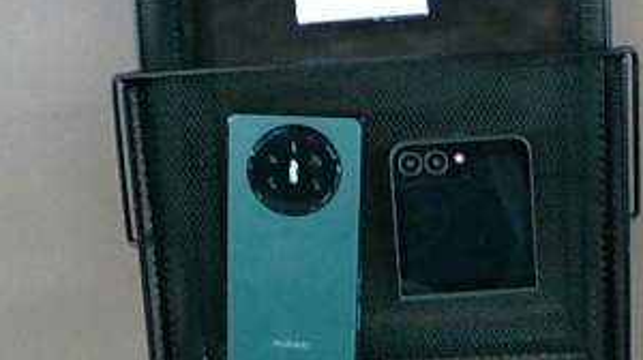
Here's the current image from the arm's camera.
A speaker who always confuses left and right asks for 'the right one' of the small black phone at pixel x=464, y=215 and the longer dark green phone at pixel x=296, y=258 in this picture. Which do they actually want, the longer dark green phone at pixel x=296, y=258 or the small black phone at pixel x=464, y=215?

the longer dark green phone

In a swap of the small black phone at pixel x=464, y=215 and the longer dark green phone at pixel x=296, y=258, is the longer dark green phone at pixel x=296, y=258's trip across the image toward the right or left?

right

